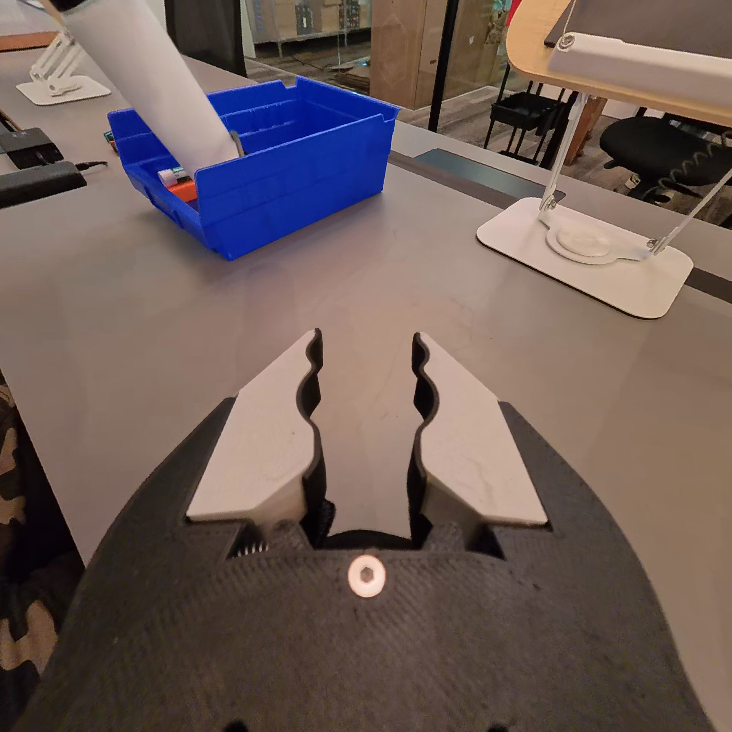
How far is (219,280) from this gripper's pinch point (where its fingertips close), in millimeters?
265

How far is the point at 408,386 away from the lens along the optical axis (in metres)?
0.265

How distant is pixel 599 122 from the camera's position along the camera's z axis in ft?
9.133

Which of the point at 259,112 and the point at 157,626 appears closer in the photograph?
the point at 157,626

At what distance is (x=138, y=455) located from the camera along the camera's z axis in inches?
8.82

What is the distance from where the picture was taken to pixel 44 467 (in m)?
0.217

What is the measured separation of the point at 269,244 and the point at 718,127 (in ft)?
6.845

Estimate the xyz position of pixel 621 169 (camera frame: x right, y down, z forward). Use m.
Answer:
(1.848, -1.423, 2.224)

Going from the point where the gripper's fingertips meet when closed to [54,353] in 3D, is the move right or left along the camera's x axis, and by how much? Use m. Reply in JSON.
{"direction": "left", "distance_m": 0.282}

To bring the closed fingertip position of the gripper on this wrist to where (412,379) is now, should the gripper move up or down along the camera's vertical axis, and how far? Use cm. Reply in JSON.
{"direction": "down", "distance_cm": 2.6}

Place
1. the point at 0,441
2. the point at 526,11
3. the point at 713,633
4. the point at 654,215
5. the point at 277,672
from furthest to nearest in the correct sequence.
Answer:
the point at 654,215 → the point at 526,11 → the point at 0,441 → the point at 713,633 → the point at 277,672

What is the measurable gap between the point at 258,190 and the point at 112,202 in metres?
0.277

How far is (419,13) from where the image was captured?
237.6 centimetres

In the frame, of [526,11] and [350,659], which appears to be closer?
[350,659]

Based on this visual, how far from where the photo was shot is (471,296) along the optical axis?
1.103ft

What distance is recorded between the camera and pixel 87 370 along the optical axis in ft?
0.877

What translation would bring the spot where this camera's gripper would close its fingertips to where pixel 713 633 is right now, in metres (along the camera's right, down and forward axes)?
(0.193, 0.164, 0.019)

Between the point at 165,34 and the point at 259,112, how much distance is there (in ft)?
0.585

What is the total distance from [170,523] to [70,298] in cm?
38.9

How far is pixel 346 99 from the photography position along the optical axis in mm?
435

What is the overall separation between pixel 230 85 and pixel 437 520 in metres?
1.204

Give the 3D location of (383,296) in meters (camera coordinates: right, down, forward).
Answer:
(0.019, -0.076, 0.333)

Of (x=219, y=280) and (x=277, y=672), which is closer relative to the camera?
(x=277, y=672)

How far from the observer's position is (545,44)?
0.289 meters

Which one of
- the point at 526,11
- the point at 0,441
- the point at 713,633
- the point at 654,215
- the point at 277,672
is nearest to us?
the point at 277,672

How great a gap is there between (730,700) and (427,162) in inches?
26.09

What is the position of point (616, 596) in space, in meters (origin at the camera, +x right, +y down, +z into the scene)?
(0.042, 0.038, 0.051)
